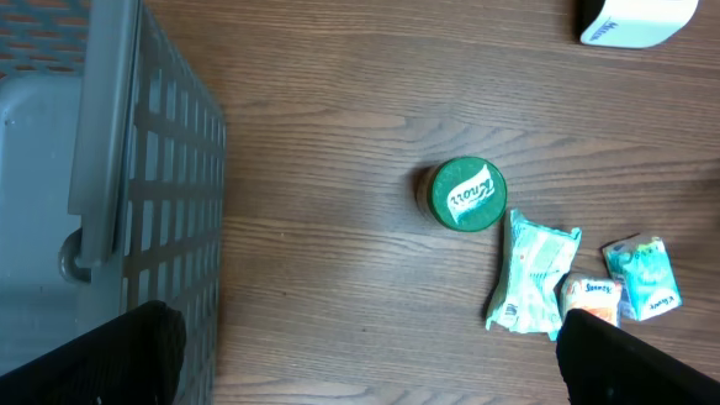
To slide the grey basket at (98, 125) to the horizontal centre of the photo, which way should it move, right or left? Answer: Right
Were the green-lidded jar dragged directly away from the gripper, would it drift right or left in this view? Answer: Right
